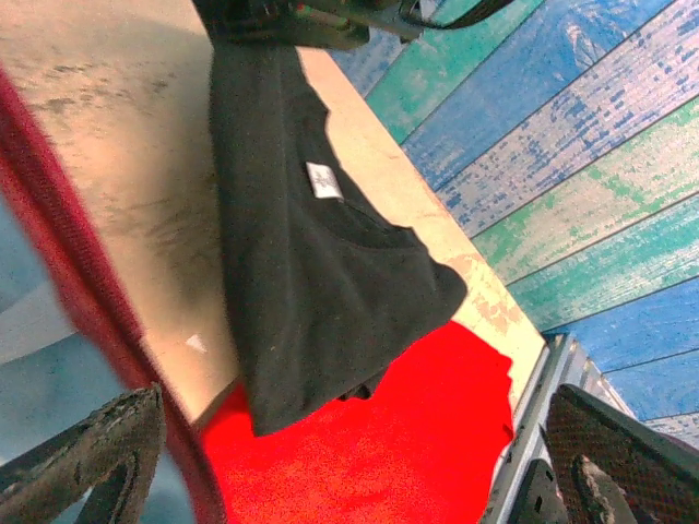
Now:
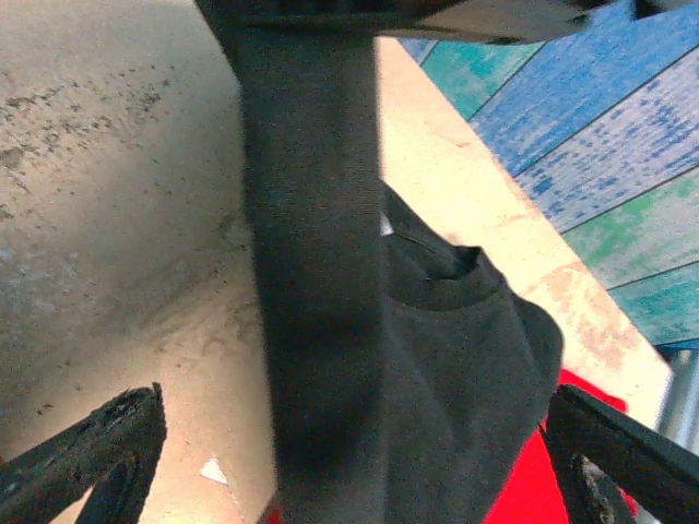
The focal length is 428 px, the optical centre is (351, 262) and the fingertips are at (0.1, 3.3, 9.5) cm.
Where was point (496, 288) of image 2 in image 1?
[415, 245]
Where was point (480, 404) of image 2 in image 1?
[388, 300]
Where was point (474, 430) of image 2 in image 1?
[380, 312]
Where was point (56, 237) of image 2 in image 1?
[87, 164]
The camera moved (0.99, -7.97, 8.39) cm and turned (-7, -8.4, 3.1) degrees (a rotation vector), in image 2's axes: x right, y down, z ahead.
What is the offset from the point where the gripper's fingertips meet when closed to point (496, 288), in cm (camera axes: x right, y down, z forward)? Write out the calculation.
Same point in image 1: (415, 245)
Lens distortion: small
Corrected for the turn = (415, 245) rotated by (7, 8.4, -3.1) degrees = (480, 185)
Shift in y = 185 - 288 = -103 px
Pixels from centre = 185 - 262 = -77 px
Depth = (focal length * move down - pixels from centre * move ahead) / shift = (428 * (-7.97) - (-77) * 8.39) / (-103) = (-3411.16 - (-646.03)) / (-103) = -2765.13 / (-103) = 26.8 cm
Right of the camera = (x - centre x) * depth / focal length = (496 - 351) * 26.8 / 428 = 9.1 cm
Down from the camera = (y - centre y) * depth / focal length = (288 - 262) * 26.8 / 428 = 1.6 cm
From the fingertips = (right, down, depth) - fingertips = (9.1, 1.6, 26.8) - (0.1, 3.3, 9.5) = (9.0, -1.7, 17.3) cm
Between the fingers? no
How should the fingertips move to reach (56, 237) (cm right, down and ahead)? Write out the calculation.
Same point in image 1: (87, 164)
Lens distortion: small
Corrected for the turn = (87, 164) rotated by (7, 8.4, -3.1) degrees = (154, 129)
Shift in y = 129 - 237 = -108 px
Pixels from centre = 129 - 262 = -133 px
Depth = (focal length * move down - pixels from centre * move ahead) / shift = (428 * (-7.97) - (-133) * 8.39) / (-108) = (-3411.16 - (-1115.87)) / (-108) = -2295.29 / (-108) = 21.3 cm
Right of the camera ~ -14.9 cm
Down from the camera ~ -1.3 cm
From the fingertips = (right, down, depth) - fingertips = (-14.9, -1.3, 21.3) - (0.1, 3.3, 9.5) = (-15.0, -4.6, 11.8) cm
Between the fingers? no
